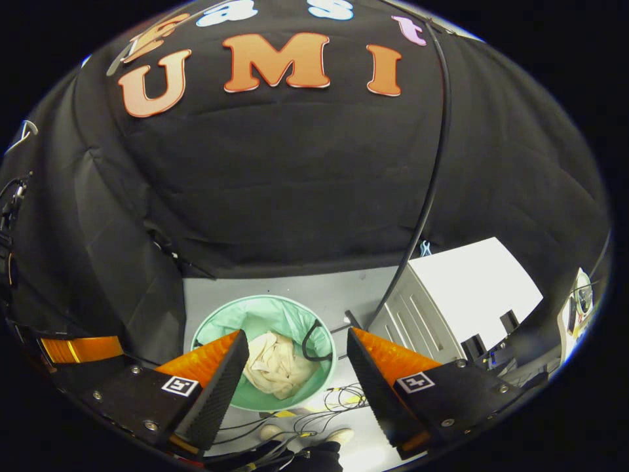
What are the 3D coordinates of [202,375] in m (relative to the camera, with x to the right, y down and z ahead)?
(-0.057, 0.083, 0.075)

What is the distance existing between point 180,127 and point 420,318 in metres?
1.04

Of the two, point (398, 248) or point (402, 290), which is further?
point (398, 248)

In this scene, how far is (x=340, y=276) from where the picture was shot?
1220 millimetres

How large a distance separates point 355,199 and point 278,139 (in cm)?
45.1

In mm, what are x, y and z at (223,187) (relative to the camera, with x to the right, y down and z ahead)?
(-366, -228, 772)

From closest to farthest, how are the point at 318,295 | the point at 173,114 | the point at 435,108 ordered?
the point at 173,114, the point at 435,108, the point at 318,295

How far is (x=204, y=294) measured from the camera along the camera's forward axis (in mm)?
1127

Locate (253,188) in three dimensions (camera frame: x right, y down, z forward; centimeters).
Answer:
(-24.8, -22.3, 81.4)

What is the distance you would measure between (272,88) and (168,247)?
103.5cm

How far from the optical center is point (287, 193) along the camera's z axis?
85.8 centimetres

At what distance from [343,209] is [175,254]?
0.97m

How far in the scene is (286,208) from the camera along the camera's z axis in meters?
0.91

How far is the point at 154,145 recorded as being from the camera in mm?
564

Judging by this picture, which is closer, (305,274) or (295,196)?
(295,196)

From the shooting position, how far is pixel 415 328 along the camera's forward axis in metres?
0.50

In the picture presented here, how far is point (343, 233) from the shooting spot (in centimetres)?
106.4

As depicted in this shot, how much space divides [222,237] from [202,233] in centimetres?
11.6

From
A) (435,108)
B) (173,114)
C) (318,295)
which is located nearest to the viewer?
(173,114)

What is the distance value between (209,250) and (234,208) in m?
0.42

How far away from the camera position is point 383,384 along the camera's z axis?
7.3 cm

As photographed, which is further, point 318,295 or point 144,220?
point 318,295

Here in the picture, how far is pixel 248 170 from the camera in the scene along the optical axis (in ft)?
2.45
